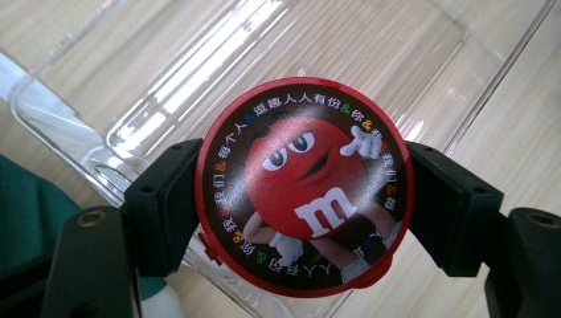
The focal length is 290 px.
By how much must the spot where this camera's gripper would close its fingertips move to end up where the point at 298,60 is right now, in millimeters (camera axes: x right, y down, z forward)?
(3, -76, 103)

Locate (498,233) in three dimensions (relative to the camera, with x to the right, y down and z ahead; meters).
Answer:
(0.053, 0.018, 0.069)

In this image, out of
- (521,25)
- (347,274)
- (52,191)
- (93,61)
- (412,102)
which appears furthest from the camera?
(521,25)

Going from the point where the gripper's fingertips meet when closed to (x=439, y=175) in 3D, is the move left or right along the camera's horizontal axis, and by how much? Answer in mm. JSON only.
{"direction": "right", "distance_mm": 33}

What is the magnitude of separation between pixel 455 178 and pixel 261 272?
5.6 centimetres

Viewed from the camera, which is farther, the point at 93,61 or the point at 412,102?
the point at 412,102

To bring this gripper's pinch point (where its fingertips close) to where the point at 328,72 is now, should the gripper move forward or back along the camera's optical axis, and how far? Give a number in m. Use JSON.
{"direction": "forward", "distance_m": 0.105}

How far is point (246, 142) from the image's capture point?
2.91 inches

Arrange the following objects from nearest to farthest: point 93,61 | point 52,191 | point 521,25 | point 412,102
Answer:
point 52,191 → point 93,61 → point 412,102 → point 521,25

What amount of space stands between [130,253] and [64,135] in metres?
0.170

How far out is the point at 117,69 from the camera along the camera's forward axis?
197 millimetres

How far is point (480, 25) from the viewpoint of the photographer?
24.1cm

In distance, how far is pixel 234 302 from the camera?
18.9 cm

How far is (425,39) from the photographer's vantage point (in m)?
0.232

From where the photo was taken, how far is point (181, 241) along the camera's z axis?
0.077 metres

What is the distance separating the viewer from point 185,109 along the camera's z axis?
0.200 metres

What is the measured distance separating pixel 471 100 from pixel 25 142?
325mm

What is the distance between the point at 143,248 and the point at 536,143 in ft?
0.972

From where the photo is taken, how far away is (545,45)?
24.7 centimetres

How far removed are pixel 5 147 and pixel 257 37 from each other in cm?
18.1

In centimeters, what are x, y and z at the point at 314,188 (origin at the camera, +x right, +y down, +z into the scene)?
(0.8, 0.7, 7.2)

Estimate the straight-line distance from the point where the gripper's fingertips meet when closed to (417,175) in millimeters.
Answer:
40

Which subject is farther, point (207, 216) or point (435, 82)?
point (435, 82)

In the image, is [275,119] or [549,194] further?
[549,194]

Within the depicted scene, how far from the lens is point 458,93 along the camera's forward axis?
23.0 centimetres

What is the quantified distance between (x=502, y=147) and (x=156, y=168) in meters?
0.261

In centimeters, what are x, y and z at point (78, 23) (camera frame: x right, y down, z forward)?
(-14.0, -9.4, 19.8)
